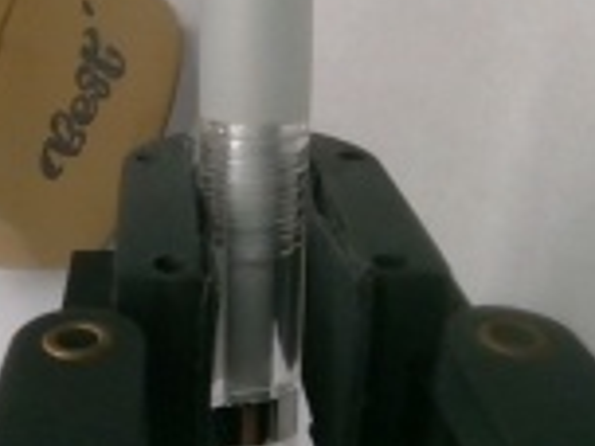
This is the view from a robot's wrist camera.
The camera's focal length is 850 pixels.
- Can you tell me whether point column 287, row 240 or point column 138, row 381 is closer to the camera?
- Closer: point column 138, row 381
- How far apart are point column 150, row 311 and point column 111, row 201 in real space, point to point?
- Just about 4.9 inches.
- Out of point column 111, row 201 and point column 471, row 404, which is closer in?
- Looks like point column 471, row 404.
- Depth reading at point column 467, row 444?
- Estimated at 2.7 inches.
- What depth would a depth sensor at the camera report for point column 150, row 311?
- About 3.0 inches.
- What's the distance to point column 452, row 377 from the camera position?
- Depth: 2.8 inches.
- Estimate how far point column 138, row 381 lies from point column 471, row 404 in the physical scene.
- roughly 1.0 inches
